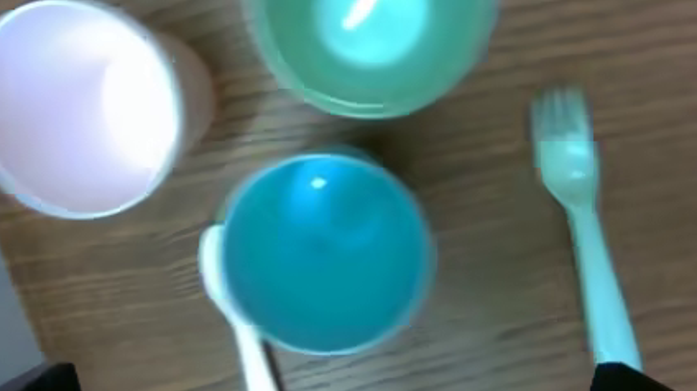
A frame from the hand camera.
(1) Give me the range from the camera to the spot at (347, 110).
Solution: It's 17.5 centimetres away.
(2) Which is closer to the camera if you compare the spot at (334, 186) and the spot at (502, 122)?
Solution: Going with the spot at (334, 186).
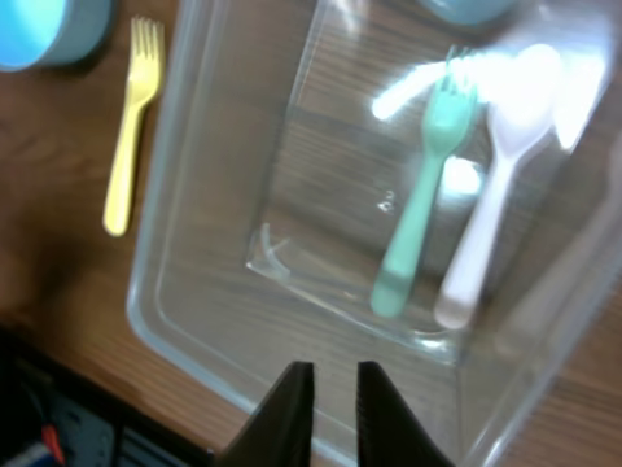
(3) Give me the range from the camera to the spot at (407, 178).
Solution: It's 24.9 centimetres away.
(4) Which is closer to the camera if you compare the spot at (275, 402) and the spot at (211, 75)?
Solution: Going with the spot at (275, 402).
